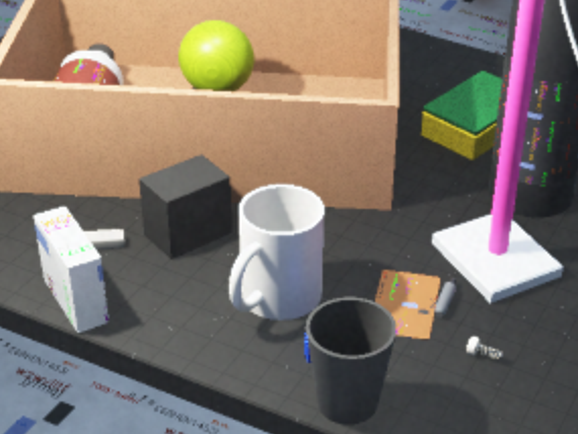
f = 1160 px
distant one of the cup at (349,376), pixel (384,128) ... pixel (384,128)
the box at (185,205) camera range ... 106.3 centimeters
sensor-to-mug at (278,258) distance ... 97.9 centimeters
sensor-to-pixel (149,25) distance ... 133.2 centimeters
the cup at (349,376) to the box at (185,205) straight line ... 26.5 centimeters
